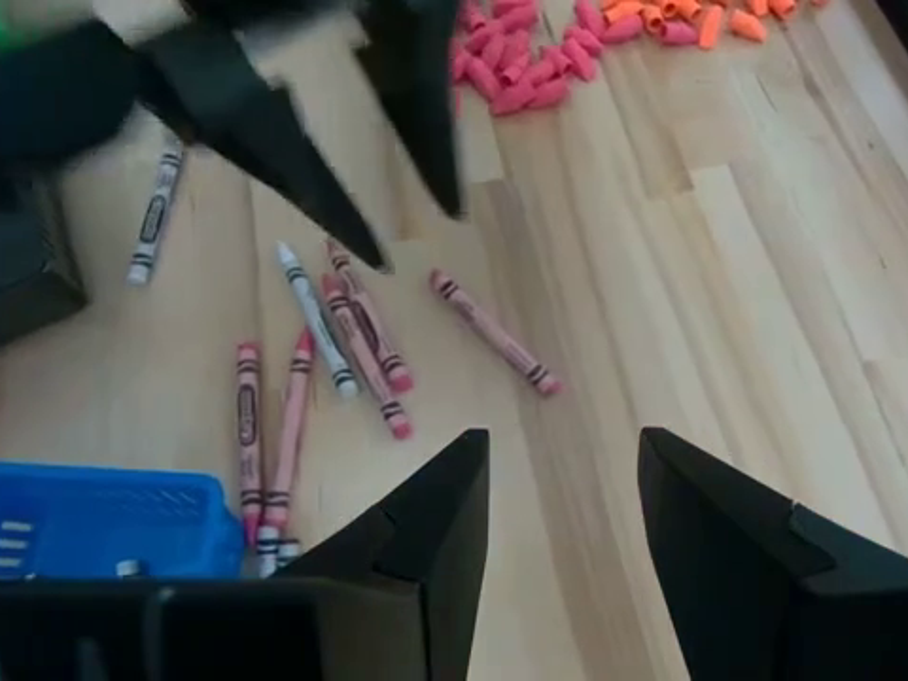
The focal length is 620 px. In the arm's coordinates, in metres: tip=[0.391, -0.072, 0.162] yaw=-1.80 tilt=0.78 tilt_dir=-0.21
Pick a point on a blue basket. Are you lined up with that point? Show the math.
Blue basket: at (14, 521)
Going straight down, the gripper lands at: (541, 548)
Error right in the picture ≈ -0.215 m
Error up in the picture ≈ 0.006 m
Picture right, in the arm's axes = (cos(yaw), sin(yaw)) = (cos(-1.80), sin(-1.80)) = (-0.227, -0.974)
Picture up, in the arm's axes = (-sin(yaw), cos(yaw)) = (0.974, -0.227)
Move = error right · picture right + error up · picture up = -0.215 · (-0.227, -0.974) + 0.006 · (0.974, -0.227) = (0.055, 0.208) m
Goal = tip + move = (0.391, -0.072) + (0.055, 0.208) = (0.446, 0.136) m
Length of the move = √(0.055² + 0.208²) = 0.215 m
Lined up (within 0.02 m)? 0.215 ≥ 0.02, so no
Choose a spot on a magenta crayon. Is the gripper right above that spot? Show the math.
Magenta crayon: at (481, 320)
Going straight down, the gripper lands at: (541, 548)
Error right in the picture ≈ -0.027 m
Error up in the picture ≈ 0.103 m
Picture right, in the arm's axes = (cos(yaw), sin(yaw)) = (cos(-1.80), sin(-1.80)) = (-0.227, -0.974)
Picture up, in the arm's axes = (-sin(yaw), cos(yaw)) = (0.974, -0.227)
Move = error right · picture right + error up · picture up = -0.027 · (-0.227, -0.974) + 0.103 · (0.974, -0.227) = (0.106, 0.003) m
Goal = tip + move = (0.391, -0.072) + (0.106, 0.003) = (0.497, -0.069) m
Length of the move = √(0.106² + 0.003²) = 0.106 m
Lined up (within 0.02 m)? 0.106 ≥ 0.02, so no
